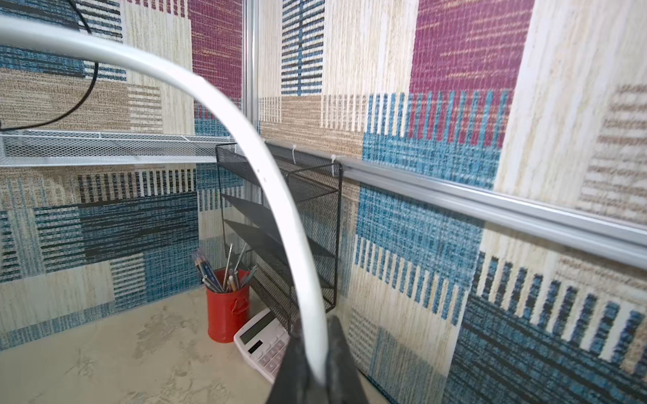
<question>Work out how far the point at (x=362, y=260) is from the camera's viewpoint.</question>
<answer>20.3 inches</answer>
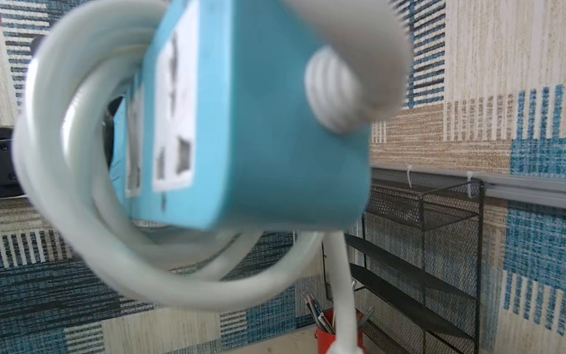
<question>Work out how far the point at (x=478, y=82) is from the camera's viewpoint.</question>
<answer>19.1 inches</answer>
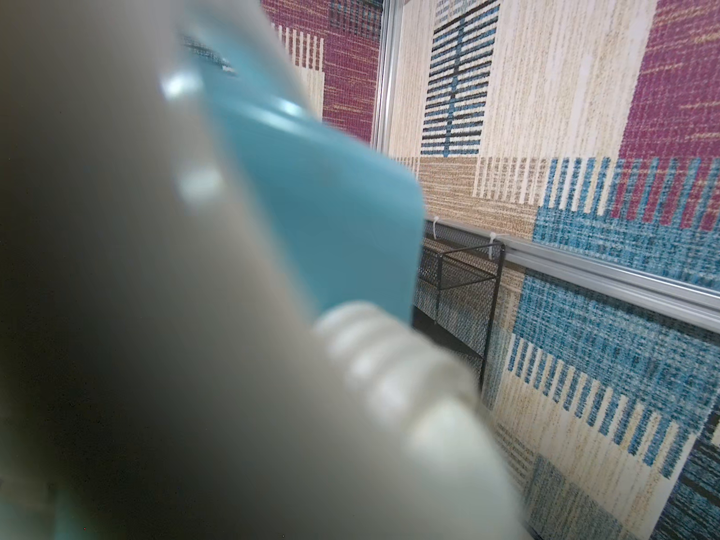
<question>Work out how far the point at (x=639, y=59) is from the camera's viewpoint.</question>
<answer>12.9 inches</answer>
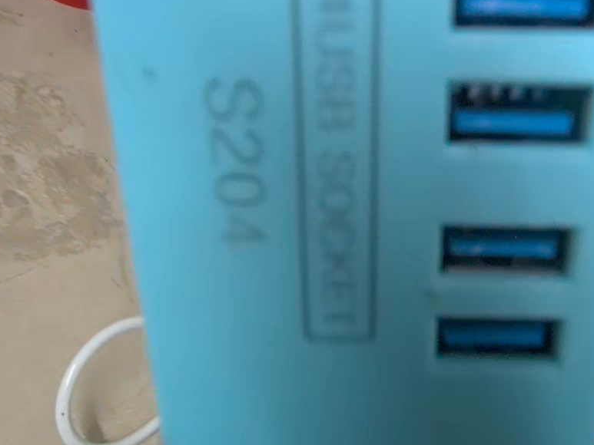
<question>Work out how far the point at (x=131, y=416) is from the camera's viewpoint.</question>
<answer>13.9 inches</answer>
